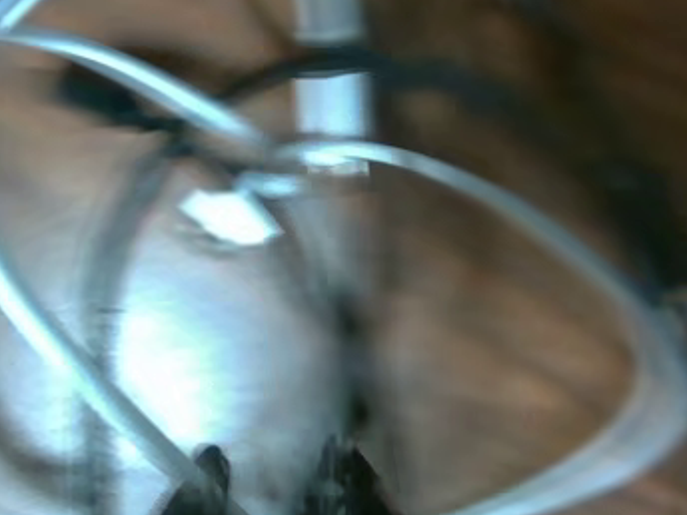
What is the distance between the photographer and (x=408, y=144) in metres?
0.147

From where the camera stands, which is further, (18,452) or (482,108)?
(18,452)

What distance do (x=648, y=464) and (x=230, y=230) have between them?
0.370 ft

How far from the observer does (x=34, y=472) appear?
0.546 feet

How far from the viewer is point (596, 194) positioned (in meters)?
0.149

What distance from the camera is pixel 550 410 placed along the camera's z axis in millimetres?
159

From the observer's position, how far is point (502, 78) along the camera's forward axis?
144 millimetres

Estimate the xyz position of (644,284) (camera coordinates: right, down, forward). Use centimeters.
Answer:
(6.5, 0.6, 15.2)

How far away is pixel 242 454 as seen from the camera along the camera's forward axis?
0.164 m

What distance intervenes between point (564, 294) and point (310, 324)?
0.190 ft

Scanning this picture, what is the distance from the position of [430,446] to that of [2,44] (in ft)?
0.463

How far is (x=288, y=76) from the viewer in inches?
5.69

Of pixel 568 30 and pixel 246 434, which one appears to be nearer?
pixel 568 30

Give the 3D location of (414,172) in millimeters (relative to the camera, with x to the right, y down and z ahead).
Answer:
(15, -19, 148)

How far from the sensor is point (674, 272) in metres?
0.152

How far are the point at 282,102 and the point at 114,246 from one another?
54mm

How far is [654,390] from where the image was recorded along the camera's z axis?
0.516ft

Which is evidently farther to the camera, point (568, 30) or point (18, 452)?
point (18, 452)

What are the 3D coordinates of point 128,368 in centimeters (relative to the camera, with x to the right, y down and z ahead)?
(-5.5, 2.8, 16.0)

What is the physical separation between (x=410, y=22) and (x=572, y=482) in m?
0.114

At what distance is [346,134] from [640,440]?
0.324ft
